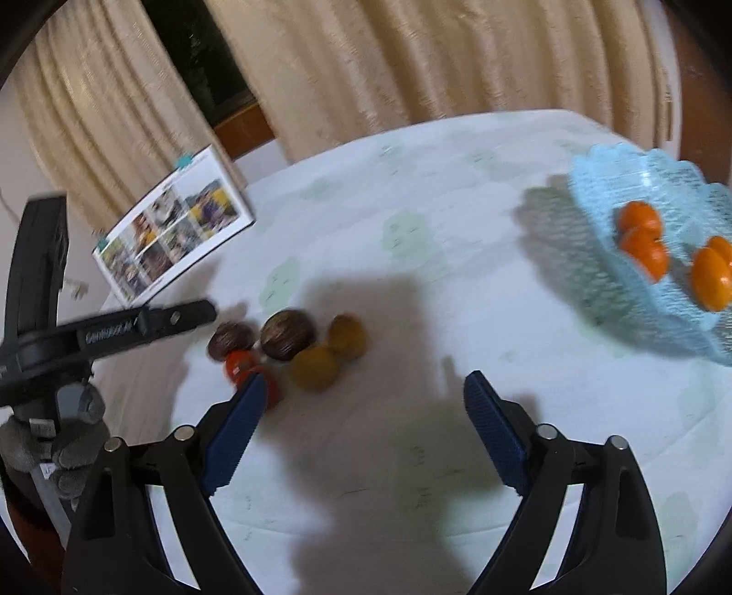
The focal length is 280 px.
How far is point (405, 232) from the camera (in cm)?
23.9
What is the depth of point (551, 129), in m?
0.291
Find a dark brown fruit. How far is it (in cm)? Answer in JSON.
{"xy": [288, 331], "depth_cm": 18.2}
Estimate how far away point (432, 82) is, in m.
0.439
